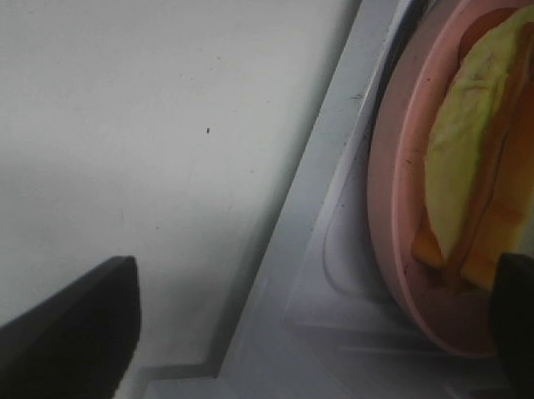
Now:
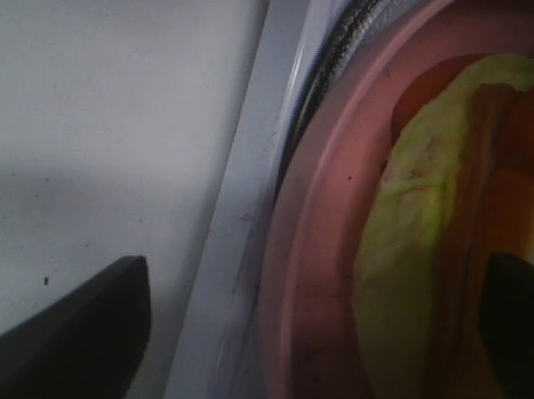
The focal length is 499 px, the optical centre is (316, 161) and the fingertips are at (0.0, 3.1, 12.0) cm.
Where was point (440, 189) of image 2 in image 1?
[491, 90]
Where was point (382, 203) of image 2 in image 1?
[453, 93]
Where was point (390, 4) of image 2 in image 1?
out of view
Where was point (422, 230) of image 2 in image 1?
[476, 117]
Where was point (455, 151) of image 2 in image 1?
[504, 66]
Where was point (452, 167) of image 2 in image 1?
[502, 75]
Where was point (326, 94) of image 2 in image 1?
[422, 17]
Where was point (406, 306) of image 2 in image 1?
[458, 169]
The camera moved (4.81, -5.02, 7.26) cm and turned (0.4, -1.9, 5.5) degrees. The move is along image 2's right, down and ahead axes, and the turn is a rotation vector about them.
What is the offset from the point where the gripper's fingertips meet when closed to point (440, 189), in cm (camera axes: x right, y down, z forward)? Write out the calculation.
Same point in image 1: (491, 90)
Lens distortion: small
Without the rotation = (491, 90) rotated by (-0.4, 1.9, -5.5) degrees = (502, 75)
Shift in y = 75 - 189 = -114 px
Pixels from centre = 75 - 161 = -86 px
Depth = (focal length × move down - pixels from centre × move ahead) / shift = (499 × (-5.02) - (-86) × 7.26) / (-114) = (-2504.98 - (-624.36)) / (-114) = -1880.62 / (-114) = 16.5 cm
Right of the camera = (x - centre x) × depth / focal length = (440 - 316) × 16.5 / 499 = 4.1 cm
Down from the camera = (y - centre y) × depth / focal length = (189 - 161) × 16.5 / 499 = 0.9 cm
Offset = (right, down, depth) - fingertips = (4.1, 0.9, 16.5) - (0.0, 3.1, 12.0) = (4.1, -2.2, 4.5) cm
Between the fingers? no
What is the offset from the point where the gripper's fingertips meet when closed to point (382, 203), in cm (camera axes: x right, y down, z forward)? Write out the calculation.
Same point in image 1: (453, 93)
Lens distortion: small
Without the rotation = (453, 93) rotated by (-0.4, 1.9, -5.5) degrees = (464, 82)
Shift in y = 82 - 203 = -121 px
Pixels from centre = 82 - 161 = -79 px
Depth = (focal length × move down - pixels from centre × move ahead) / shift = (499 × (-5.02) - (-79) × 7.26) / (-121) = (-2504.98 - (-573.54)) / (-121) = -1931.44 / (-121) = 16.0 cm
Right of the camera = (x - centre x) × depth / focal length = (382 - 316) × 16.0 / 499 = 2.1 cm
Down from the camera = (y - centre y) × depth / focal length = (203 - 161) × 16.0 / 499 = 1.3 cm
Offset = (right, down, depth) - fingertips = (2.1, 1.3, 16.0) - (0.0, 3.1, 12.0) = (2.1, -1.8, 4.0) cm
Between the fingers? no
